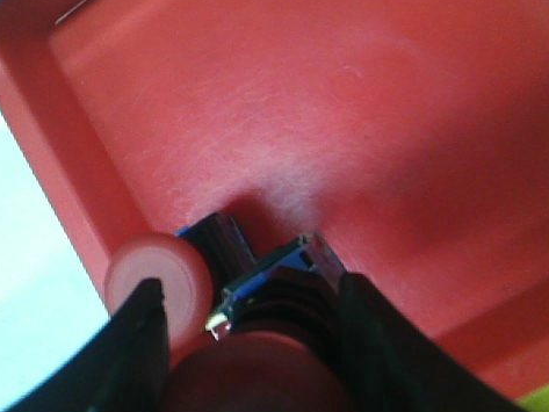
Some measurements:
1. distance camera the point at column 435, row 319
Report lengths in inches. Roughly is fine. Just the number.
10
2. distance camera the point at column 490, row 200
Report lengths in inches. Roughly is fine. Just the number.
9
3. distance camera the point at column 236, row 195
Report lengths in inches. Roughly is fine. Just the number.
10
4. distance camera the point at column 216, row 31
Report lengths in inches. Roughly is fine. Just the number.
10
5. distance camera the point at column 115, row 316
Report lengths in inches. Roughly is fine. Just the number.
4
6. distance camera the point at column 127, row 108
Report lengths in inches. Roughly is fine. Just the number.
11
